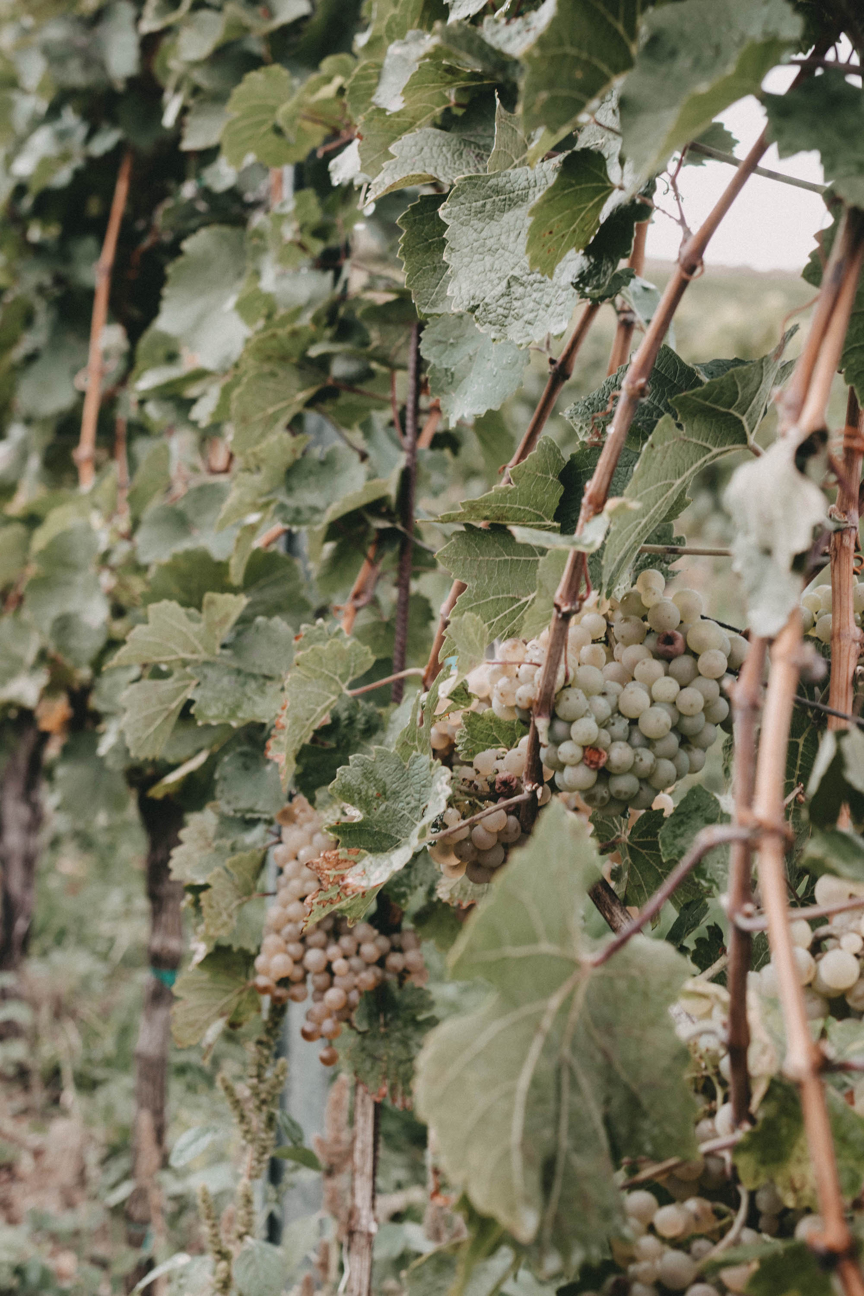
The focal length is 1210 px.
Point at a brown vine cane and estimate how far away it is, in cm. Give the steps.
Location: (610, 459)
Edge pixels: (522, 822), (760, 138)
Apparent span = √((760 - 522)² + (822 - 138)²) = 724 px
Physical span ≈ 26.9 cm
Distance from the camera = focal length × physical span / apparent span = 1210 × 26.9 / 724 = 45.0 cm
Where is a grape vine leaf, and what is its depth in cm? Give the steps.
Location: (554, 1054)
Edge pixels: (554, 801), (566, 1272)
Apparent span = √((566 - 554)² + (1272 - 801)²) = 471 px
Physical span ≈ 13.9 cm
Distance from the camera = focal length × physical span / apparent span = 1210 × 13.9 / 471 = 35.7 cm
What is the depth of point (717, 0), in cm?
38.9
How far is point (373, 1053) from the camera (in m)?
0.658
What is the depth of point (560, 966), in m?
0.363
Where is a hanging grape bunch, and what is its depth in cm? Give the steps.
Location: (595, 719)
Edge pixels: (434, 849), (719, 626)
Apparent span = √((719 - 434)² + (849 - 626)²) = 362 px
Physical span ≈ 15.1 cm
Distance from the camera = focal length × physical span / apparent span = 1210 × 15.1 / 362 = 50.5 cm
